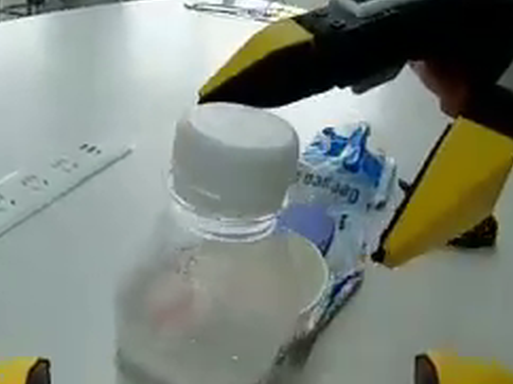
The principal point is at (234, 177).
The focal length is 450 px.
Q1. Where in 3D space is the white power strip, relative to the camera? Use the camera axes x forward, y left, z up and give the answer in centimeters.
A1. [35.5, 18.5, -2.7]

